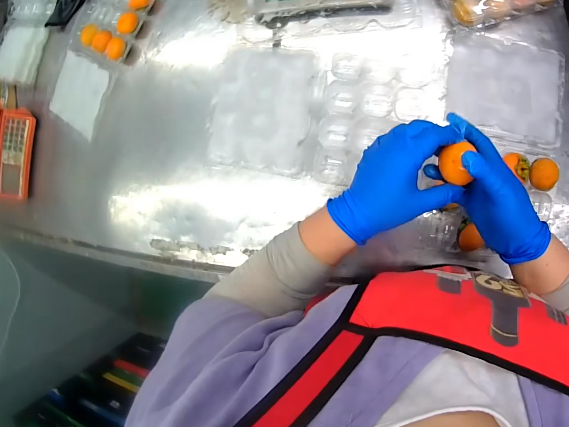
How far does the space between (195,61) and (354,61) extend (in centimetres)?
27.4

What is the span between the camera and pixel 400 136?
13.03 inches

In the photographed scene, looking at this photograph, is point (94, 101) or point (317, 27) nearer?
point (317, 27)

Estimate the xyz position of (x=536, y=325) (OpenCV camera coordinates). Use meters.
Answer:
(0.194, 0.095, 0.212)

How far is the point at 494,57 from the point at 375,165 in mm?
315

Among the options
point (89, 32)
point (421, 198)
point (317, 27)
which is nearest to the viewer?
point (421, 198)

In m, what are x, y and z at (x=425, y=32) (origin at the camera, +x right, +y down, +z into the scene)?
(0.215, -0.280, 0.455)

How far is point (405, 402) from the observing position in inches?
7.20

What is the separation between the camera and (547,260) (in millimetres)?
275

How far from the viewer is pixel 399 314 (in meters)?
0.236

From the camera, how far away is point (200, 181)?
583mm

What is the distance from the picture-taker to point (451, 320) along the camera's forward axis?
0.729 ft

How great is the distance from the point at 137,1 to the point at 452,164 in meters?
0.637

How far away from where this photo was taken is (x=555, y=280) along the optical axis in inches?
10.51

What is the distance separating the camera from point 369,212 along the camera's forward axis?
331 mm

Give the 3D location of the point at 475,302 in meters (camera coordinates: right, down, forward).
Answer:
(0.148, 0.074, 0.240)

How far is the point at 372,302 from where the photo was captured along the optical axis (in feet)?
0.833

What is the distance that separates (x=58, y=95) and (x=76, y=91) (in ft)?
0.256

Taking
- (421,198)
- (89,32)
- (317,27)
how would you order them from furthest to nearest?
(89,32) > (317,27) > (421,198)

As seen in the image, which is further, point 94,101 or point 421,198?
point 94,101

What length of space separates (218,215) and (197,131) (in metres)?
0.145

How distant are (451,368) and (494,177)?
17.6 centimetres
